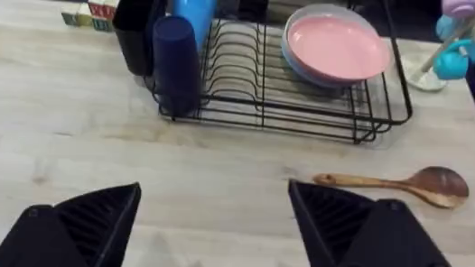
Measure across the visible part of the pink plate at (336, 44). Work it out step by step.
Real size ≈ 17.4 cm
Edge pixels: (288, 36), (389, 62)
Apparent size = √((389 - 288)² + (62 - 36)²) = 104 px
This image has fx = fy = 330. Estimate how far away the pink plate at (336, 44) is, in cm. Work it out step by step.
Distance = focal length × real size / apparent size = 330 × 17.4 / 104 = 55.2 cm
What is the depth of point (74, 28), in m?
0.646
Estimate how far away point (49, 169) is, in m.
0.503
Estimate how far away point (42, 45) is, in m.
0.619
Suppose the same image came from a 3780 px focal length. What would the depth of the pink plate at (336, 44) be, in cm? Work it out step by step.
Distance = focal length × real size / apparent size = 3780 × 17.4 / 104 = 632.4 cm
